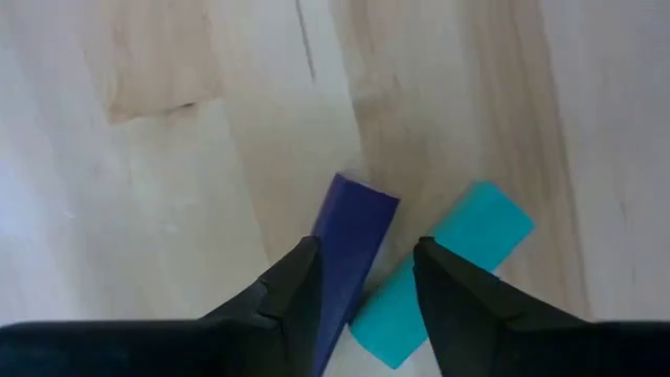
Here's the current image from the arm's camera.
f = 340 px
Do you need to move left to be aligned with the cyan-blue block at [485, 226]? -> No.
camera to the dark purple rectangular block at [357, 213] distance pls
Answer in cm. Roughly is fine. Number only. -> 12
